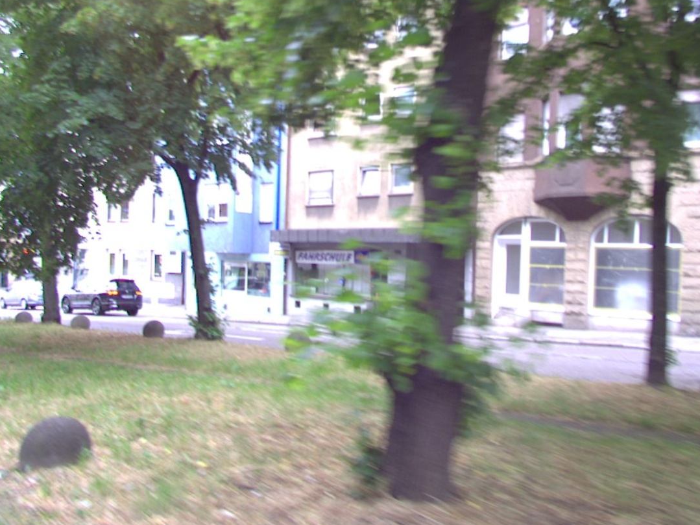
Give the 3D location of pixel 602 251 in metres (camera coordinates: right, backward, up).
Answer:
(7.12, -18.11, 0.31)

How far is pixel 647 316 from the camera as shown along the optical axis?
17167mm

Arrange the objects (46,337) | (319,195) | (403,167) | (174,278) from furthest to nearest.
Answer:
(174,278), (319,195), (403,167), (46,337)

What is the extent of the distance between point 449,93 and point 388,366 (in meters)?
6.01

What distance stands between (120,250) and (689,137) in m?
36.8

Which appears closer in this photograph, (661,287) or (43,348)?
(43,348)

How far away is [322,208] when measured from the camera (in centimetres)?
2540

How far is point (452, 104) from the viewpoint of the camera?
121 inches

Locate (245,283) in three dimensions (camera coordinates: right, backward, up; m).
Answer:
(-4.58, -28.53, -0.92)

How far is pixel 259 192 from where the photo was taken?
91.9 feet

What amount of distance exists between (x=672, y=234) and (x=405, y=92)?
20.2 m

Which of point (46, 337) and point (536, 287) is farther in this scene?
point (536, 287)

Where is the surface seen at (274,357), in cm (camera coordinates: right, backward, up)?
(-106, -916, -131)

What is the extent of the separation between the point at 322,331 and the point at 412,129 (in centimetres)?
1533

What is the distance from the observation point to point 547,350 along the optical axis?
44.9 feet

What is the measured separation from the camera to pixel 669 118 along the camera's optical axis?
576 centimetres

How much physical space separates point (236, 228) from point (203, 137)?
51.1 feet

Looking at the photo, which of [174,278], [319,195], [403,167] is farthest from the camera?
[174,278]

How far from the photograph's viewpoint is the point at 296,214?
1040 inches

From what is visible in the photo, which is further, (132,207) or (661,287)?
(132,207)

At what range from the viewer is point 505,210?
19.9 meters

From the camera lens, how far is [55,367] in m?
8.59

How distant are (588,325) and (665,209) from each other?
366 cm
